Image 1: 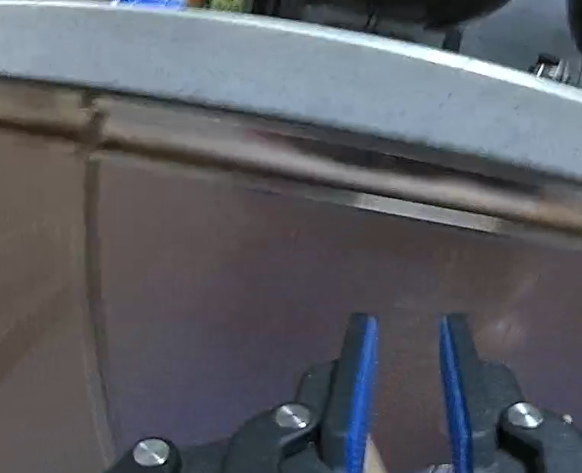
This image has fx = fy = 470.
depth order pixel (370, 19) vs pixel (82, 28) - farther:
pixel (370, 19)
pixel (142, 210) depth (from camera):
263 mm
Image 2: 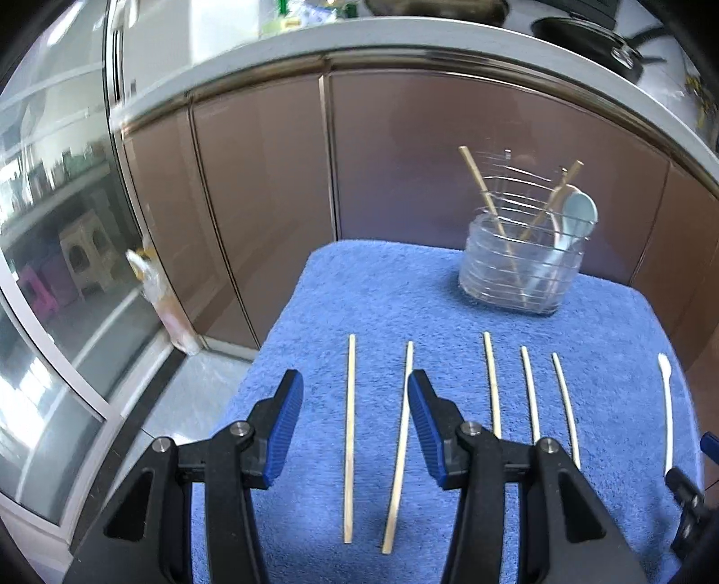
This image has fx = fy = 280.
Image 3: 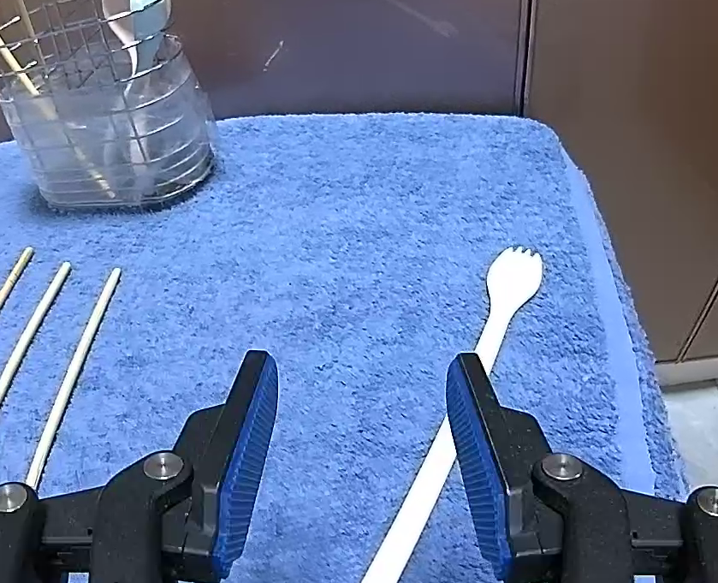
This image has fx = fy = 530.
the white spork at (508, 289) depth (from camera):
262 mm
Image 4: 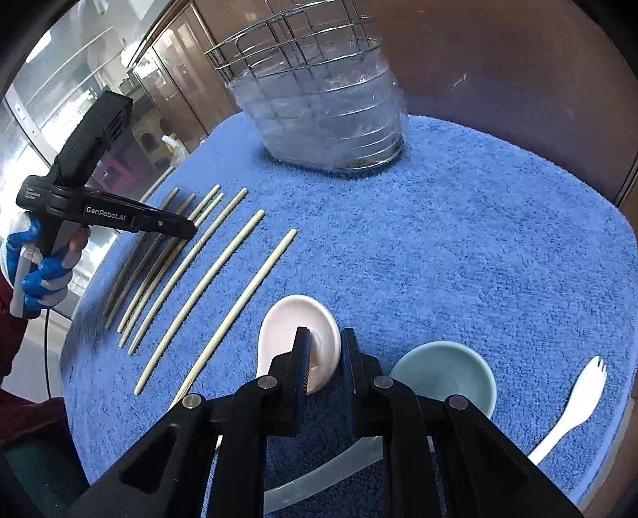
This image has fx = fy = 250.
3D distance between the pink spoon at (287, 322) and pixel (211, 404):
62 mm
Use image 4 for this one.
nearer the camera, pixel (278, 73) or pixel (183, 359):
pixel (278, 73)
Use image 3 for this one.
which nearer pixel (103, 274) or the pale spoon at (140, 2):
the pale spoon at (140, 2)
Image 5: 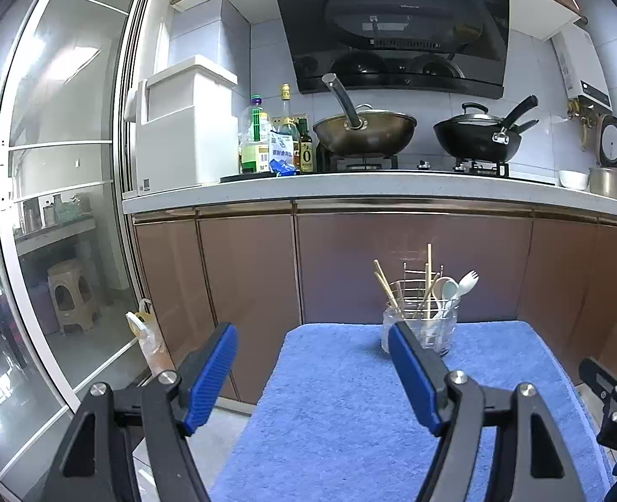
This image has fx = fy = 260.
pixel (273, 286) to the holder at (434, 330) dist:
379 mm
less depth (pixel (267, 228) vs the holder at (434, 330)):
the holder at (434, 330)
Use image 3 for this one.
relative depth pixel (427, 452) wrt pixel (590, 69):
-174 mm
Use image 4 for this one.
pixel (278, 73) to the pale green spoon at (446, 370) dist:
196 mm
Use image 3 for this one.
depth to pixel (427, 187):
332 mm
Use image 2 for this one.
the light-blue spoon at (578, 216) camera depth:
220 mm
